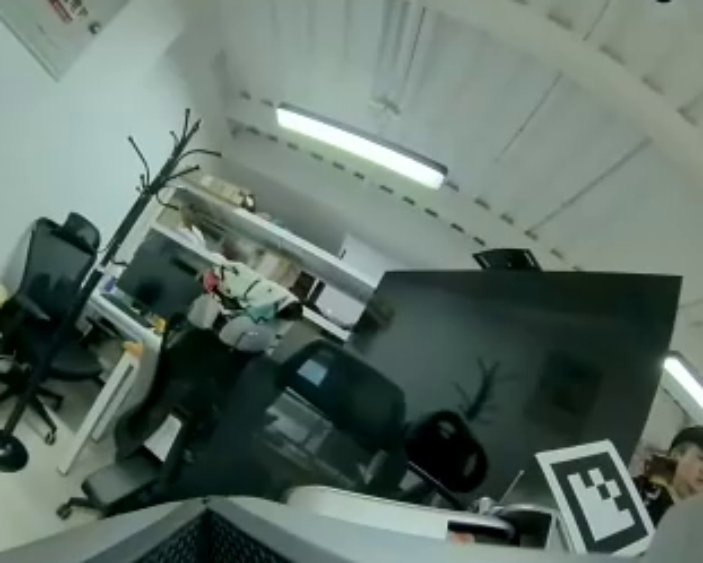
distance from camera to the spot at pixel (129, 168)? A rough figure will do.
80 in
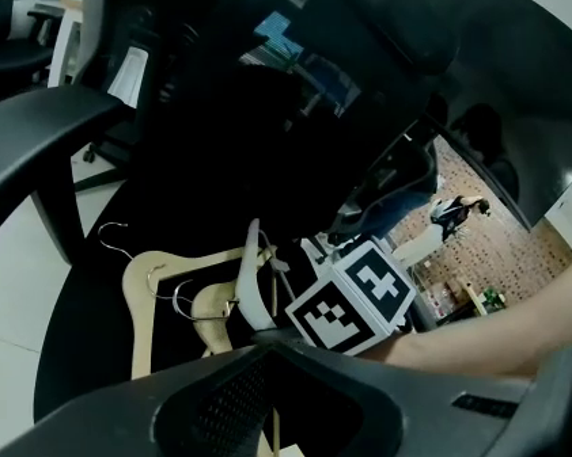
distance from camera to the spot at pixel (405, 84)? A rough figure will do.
16 in
